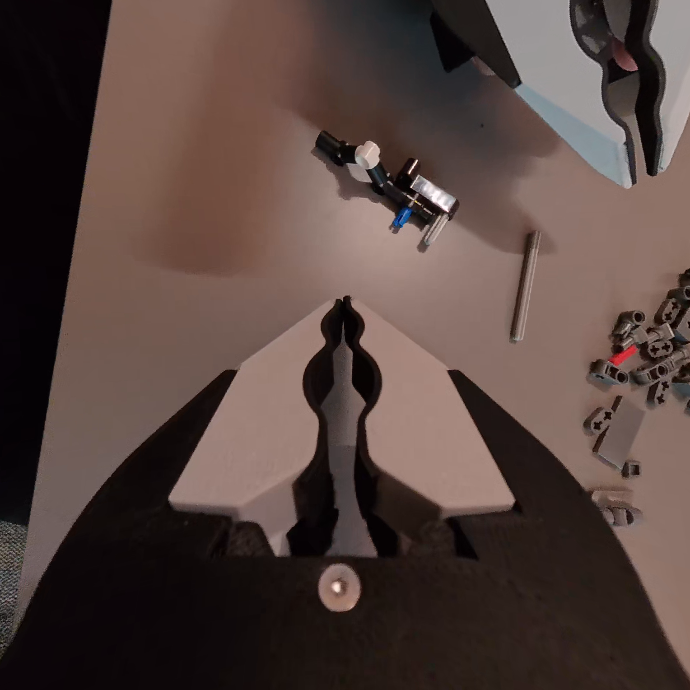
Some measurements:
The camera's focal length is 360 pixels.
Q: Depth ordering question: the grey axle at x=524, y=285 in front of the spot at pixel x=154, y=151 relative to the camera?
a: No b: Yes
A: a
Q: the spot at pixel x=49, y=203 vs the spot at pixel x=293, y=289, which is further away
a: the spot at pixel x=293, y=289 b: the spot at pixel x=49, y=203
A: b
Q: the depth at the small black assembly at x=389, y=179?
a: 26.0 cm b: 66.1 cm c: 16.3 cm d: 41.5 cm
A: c
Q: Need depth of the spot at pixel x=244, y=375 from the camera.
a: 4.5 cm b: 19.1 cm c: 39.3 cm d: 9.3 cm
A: d
